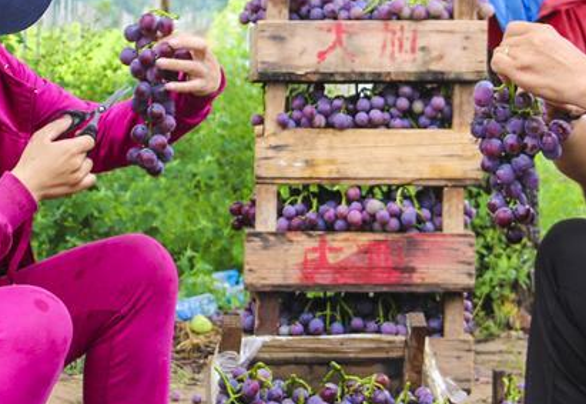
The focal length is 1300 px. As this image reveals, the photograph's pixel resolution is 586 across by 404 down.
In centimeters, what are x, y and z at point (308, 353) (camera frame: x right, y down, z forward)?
(4, 39, 339)

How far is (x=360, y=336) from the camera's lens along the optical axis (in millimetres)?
3397

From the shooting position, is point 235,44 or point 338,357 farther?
point 235,44

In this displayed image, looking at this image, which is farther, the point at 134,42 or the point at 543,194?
the point at 543,194

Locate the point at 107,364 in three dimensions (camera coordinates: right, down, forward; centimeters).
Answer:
(-39, 34, 275)

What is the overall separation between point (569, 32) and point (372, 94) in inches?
35.6

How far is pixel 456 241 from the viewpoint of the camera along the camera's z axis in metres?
3.72

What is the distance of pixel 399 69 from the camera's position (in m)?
3.66

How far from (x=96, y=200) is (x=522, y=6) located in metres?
2.02

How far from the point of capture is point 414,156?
146 inches

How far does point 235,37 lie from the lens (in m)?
9.31

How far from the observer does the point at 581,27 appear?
170 inches

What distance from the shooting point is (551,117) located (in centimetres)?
266

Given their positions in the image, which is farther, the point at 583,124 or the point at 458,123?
the point at 458,123

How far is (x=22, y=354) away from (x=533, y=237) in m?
3.50

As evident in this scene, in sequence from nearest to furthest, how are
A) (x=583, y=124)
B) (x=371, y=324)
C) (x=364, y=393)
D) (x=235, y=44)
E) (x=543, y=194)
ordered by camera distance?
(x=583, y=124) → (x=364, y=393) → (x=371, y=324) → (x=543, y=194) → (x=235, y=44)

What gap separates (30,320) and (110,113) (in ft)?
2.07

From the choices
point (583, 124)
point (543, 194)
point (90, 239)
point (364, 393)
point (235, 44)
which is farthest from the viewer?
point (235, 44)

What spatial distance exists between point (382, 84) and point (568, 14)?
2.92 feet

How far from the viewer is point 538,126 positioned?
257 centimetres

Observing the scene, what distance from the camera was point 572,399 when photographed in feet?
8.86

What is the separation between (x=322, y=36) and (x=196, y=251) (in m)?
2.35

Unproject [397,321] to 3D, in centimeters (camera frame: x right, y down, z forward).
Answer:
(31, 35, 383)
